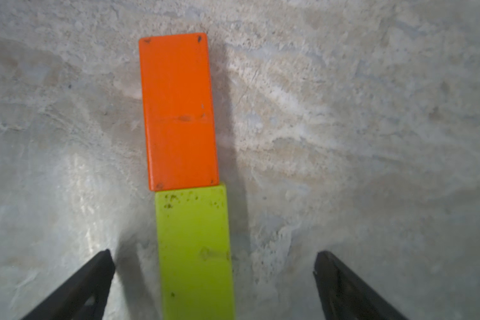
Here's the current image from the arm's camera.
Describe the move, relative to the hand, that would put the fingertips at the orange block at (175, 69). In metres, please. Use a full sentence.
Using the gripper's own axes, the move from the fingertips to the orange block at (175, 69) is 0.019 m to the left, 0.073 m up and 0.031 m forward.

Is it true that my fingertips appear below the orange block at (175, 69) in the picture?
Yes.

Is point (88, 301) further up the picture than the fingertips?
No.

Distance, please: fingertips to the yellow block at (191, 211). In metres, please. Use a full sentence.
From the end effector fingertips to the yellow block at (191, 211) it is 0.027 m.

